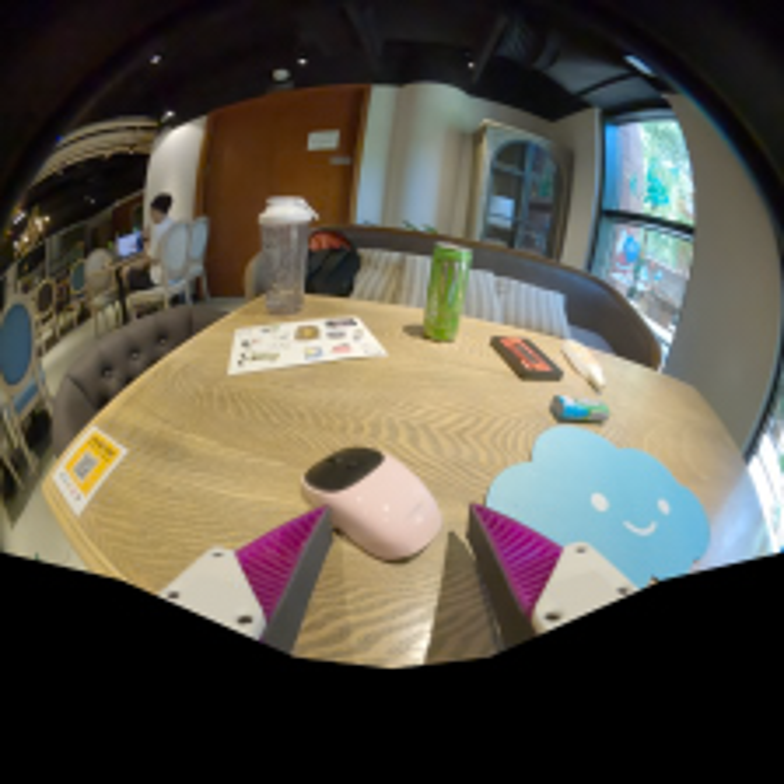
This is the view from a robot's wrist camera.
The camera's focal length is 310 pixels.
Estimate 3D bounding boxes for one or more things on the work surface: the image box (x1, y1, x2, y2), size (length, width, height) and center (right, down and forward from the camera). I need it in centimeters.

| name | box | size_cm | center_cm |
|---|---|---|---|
| pink computer mouse | [301, 448, 441, 560] | [9.5, 5.6, 3.5] | [-1.4, 7.7, 20.0] |

